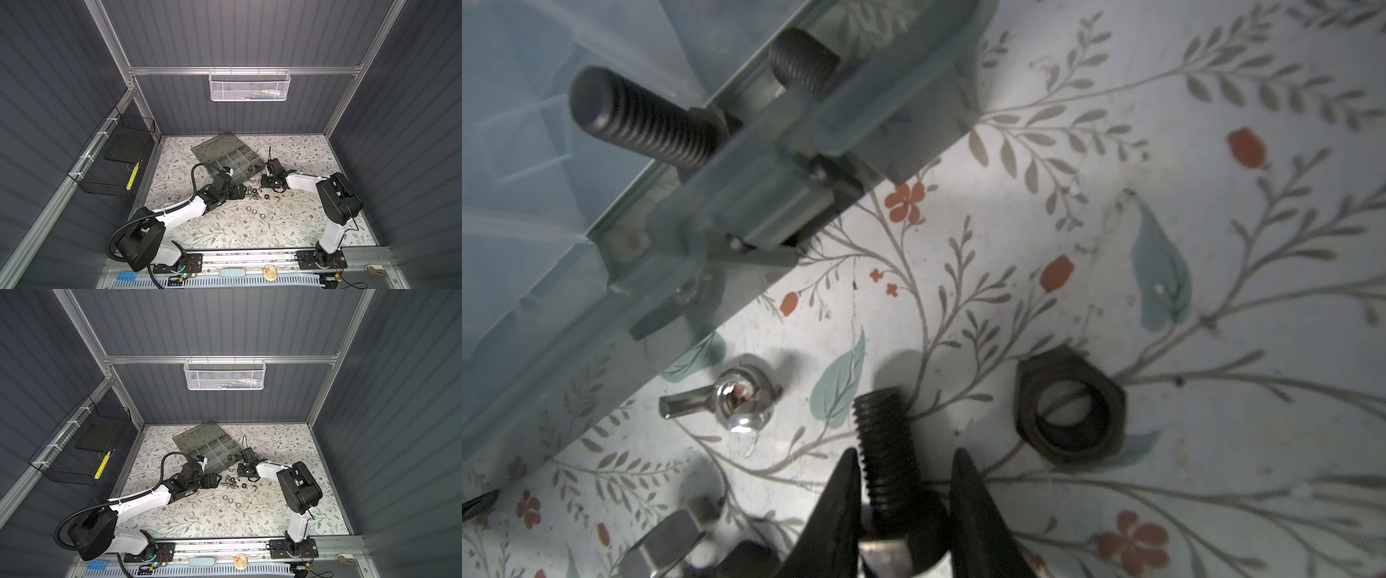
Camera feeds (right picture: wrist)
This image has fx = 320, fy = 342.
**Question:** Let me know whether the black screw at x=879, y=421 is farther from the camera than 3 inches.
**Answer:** yes

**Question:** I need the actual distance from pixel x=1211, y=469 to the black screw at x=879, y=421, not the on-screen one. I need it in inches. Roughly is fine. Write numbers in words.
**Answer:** three inches

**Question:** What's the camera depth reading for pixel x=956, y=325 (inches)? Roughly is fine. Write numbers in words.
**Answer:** four inches

